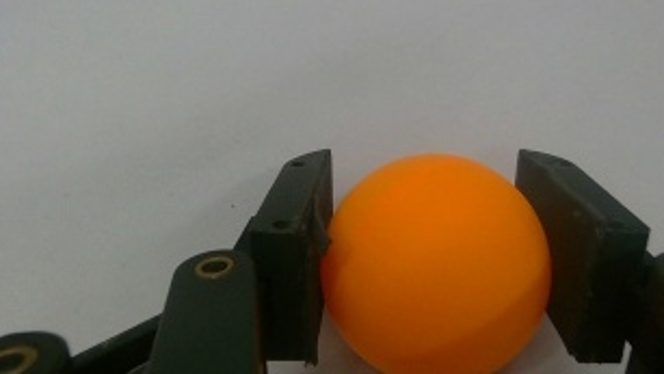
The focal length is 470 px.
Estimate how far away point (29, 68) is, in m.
0.141
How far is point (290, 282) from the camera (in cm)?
7.0
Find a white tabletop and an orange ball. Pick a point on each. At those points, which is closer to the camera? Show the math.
White tabletop: pixel (565, 55), depth ≈ 13.9 cm
Orange ball: pixel (433, 271), depth ≈ 6.8 cm
Compare the depths: 6.8 < 13.9
Answer: orange ball
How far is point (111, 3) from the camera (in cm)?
15.3
